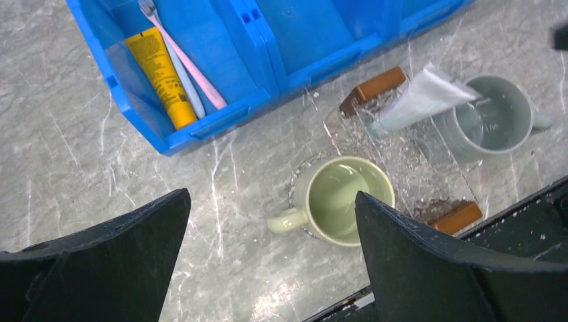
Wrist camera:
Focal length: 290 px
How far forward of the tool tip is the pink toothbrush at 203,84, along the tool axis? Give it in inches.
9.1 in
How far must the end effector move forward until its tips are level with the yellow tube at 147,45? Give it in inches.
10.7 in
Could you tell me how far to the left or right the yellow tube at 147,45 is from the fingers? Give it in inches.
left 6.8 in
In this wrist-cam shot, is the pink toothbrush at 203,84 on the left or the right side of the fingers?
left
